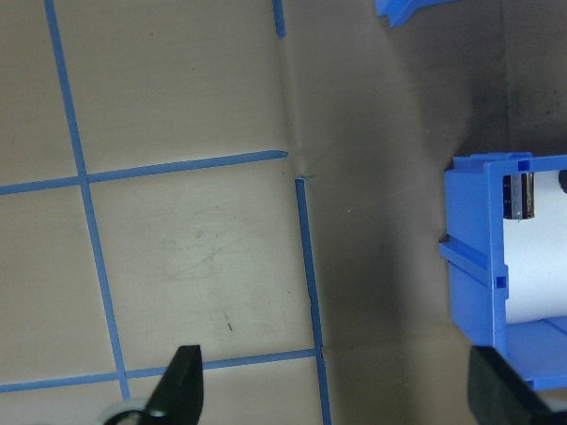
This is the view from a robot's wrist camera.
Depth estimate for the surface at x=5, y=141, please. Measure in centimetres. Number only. 48.3
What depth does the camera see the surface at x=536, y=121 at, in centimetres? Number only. 46.6
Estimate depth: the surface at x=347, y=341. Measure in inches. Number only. 20.0
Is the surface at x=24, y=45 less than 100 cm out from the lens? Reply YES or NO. YES
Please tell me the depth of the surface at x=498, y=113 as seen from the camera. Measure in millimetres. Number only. 466
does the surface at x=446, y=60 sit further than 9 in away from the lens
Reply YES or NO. YES
